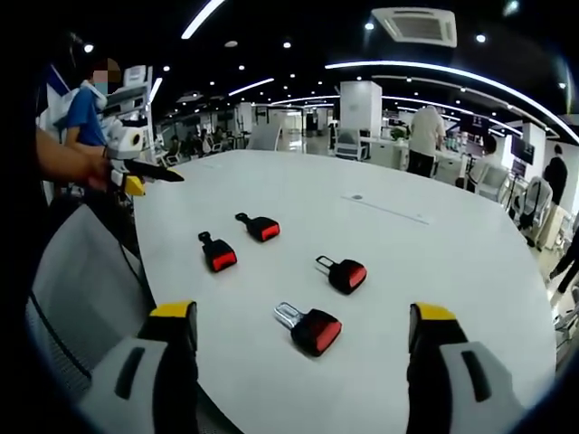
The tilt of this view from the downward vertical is 62 deg.
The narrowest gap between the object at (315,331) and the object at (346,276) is 2.5 inches.
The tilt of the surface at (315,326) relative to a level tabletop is 6 deg.
